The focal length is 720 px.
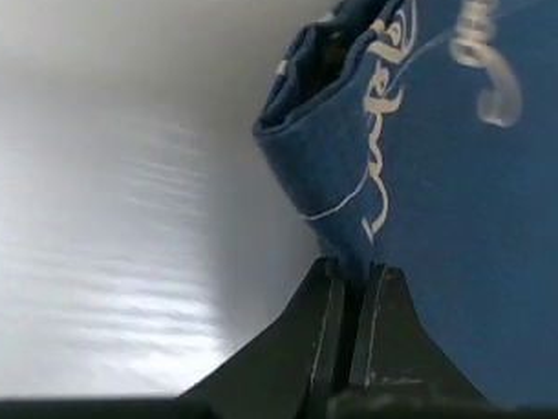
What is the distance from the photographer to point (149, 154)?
16.1 cm

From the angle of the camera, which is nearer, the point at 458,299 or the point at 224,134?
the point at 224,134

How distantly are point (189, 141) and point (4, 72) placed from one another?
0.039 m

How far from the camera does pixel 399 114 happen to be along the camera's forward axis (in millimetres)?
173

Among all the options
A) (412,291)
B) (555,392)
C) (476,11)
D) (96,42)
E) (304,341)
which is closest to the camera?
(304,341)

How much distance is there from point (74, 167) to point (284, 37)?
5.2 centimetres

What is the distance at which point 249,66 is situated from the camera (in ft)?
0.527

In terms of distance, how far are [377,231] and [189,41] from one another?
0.218 feet

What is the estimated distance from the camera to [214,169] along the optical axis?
168mm

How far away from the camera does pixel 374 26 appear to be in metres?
0.157

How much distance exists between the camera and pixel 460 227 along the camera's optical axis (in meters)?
0.195

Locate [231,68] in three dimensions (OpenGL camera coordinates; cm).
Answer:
(-1.0, 3.1, -15.9)

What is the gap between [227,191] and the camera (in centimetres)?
17.3

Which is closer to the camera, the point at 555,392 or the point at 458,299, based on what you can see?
the point at 458,299

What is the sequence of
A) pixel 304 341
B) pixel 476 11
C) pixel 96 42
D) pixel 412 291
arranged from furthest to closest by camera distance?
pixel 412 291 > pixel 476 11 > pixel 96 42 > pixel 304 341

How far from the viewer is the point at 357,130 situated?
154mm

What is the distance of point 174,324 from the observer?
18.3cm

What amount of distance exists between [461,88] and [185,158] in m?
0.070

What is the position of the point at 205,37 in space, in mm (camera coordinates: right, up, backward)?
(-15, 36, -154)

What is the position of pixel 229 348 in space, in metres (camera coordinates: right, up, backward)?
(-0.012, -0.036, -0.193)

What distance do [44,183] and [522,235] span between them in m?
0.131
